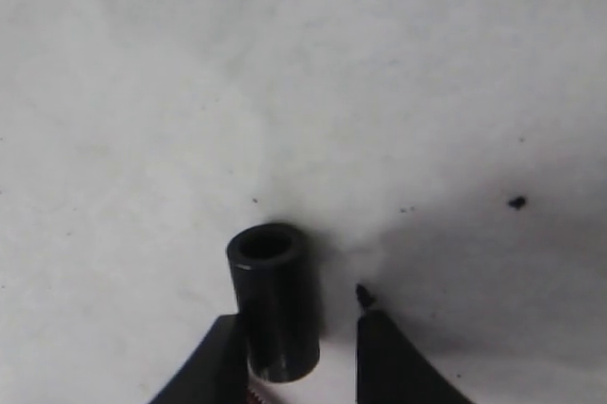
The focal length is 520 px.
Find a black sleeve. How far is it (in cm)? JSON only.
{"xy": [273, 292], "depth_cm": 11.0}
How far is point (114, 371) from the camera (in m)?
0.191
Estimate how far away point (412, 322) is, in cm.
11.7
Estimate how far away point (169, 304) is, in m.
0.159
